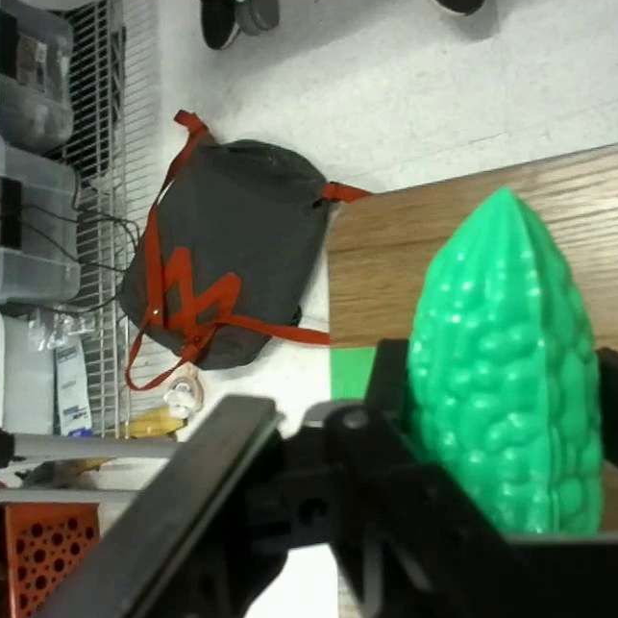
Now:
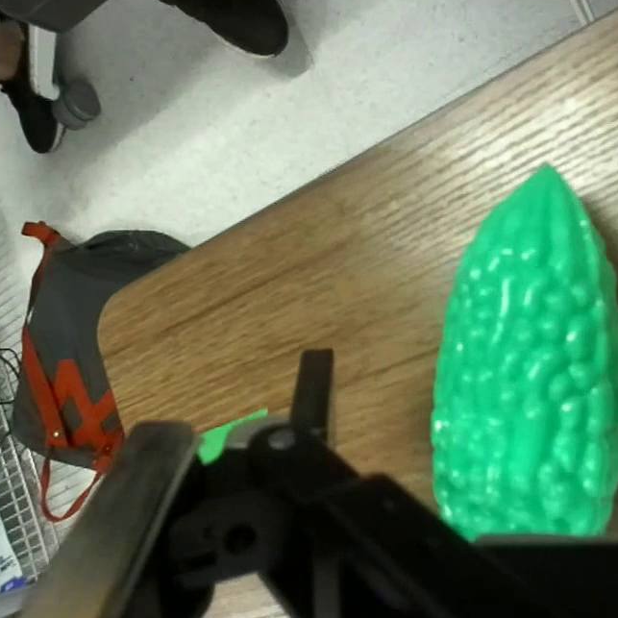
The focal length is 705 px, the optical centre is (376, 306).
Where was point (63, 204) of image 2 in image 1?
[217, 102]
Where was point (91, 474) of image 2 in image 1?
[175, 359]
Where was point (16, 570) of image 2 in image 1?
[87, 422]
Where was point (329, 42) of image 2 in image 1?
[520, 15]
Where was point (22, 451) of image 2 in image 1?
[121, 317]
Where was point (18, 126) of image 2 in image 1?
[198, 17]
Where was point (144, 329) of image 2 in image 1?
[367, 241]
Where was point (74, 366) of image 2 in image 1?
[189, 255]
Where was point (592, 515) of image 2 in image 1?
out of view
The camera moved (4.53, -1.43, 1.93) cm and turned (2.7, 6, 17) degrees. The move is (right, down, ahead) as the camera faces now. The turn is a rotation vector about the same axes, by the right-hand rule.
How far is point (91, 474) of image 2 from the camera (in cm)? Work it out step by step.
Match in image 1: (175, 359)
Lens distortion: small
With the camera's turn undone = (175, 359) rotated by (-2.7, -6, -17) degrees = (123, 465)
Shift in x = 123 - 91 = 32 px
Pixels from centre = 123 - 376 = -253 px
Depth = (focal length · move right - pixels from centre · move ahead) / shift = (705 · 4.53 - (-253) · 1.93) / 32 = (3193.65 - (-488.29)) / 32 = 3681.94 / 32 = 115.1 cm
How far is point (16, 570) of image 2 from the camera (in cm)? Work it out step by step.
Match in image 1: (87, 422)
Lens distortion: small
With the camera's turn undone = (87, 422) rotated by (-2.7, -6, -17) degrees = (49, 558)
Shift in x = 49 - 16 = 33 px
Pixels from centre = 49 - 376 = -327 px
Depth = (focal length · move right - pixels from centre · move ahead) / shift = (705 · 4.53 - (-327) · 1.93) / 33 = (3193.65 - (-631.11)) / 33 = 3824.76 / 33 = 115.9 cm
